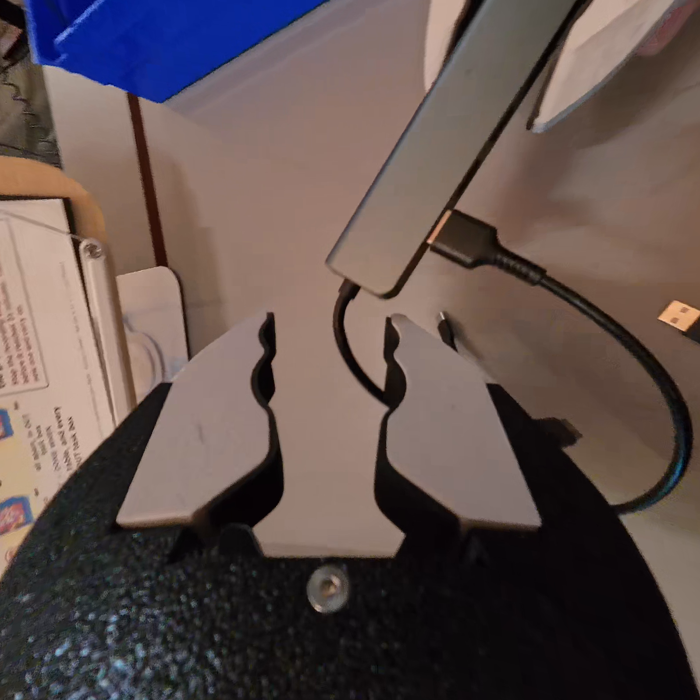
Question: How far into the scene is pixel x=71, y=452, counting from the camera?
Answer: 25.4 cm

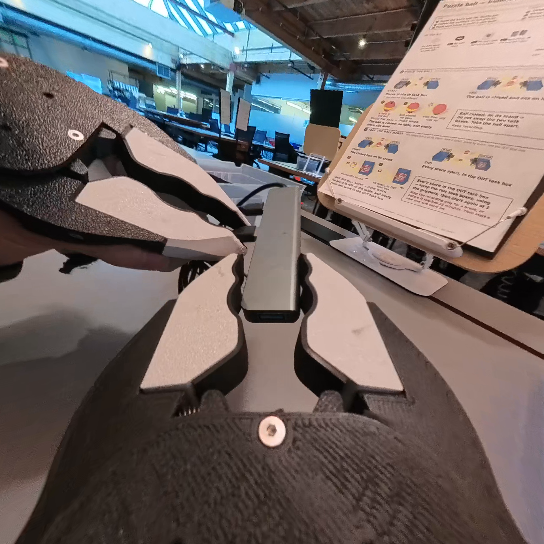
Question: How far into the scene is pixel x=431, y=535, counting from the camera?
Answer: 3.8 cm

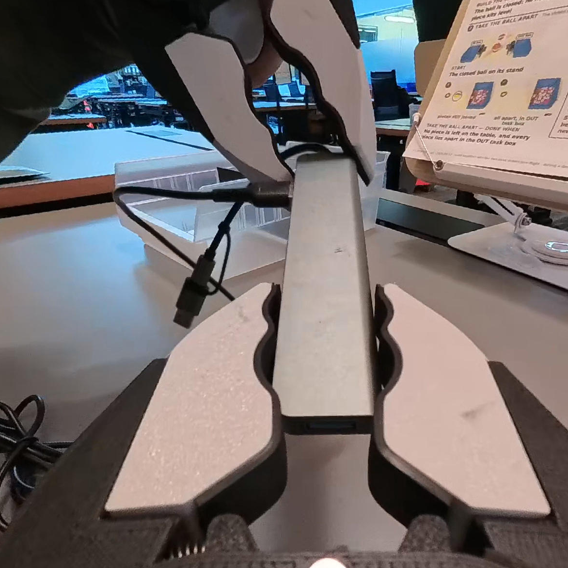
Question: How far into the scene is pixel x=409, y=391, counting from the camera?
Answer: 8.0 cm

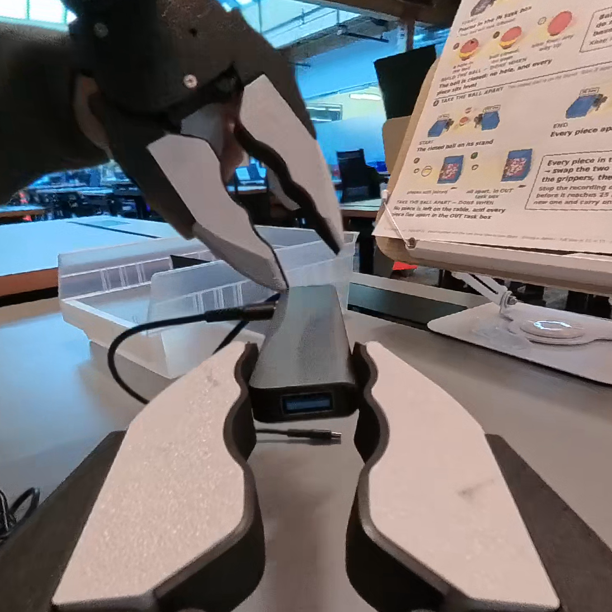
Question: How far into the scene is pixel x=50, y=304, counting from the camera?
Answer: 71.5 cm

